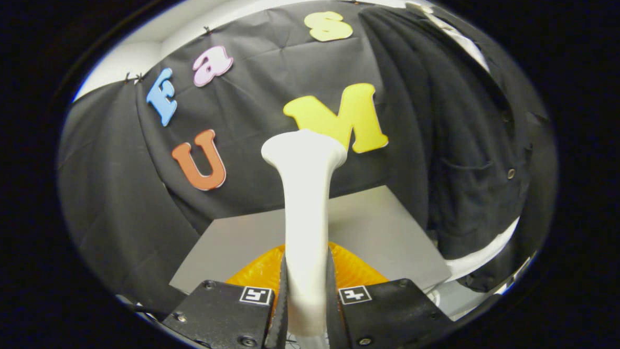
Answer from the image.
the spot at pixel [195, 136] vs the spot at pixel [195, 193] nearer	the spot at pixel [195, 136]
farther from viewpoint the spot at pixel [263, 242] vs the spot at pixel [238, 125]	the spot at pixel [238, 125]
the spot at pixel [265, 172]/the spot at pixel [399, 270] farther from lens	the spot at pixel [265, 172]
range to the spot at pixel [396, 99]	231 mm
Euclidean the spot at pixel [238, 125]–the spot at pixel [263, 242]	514 mm
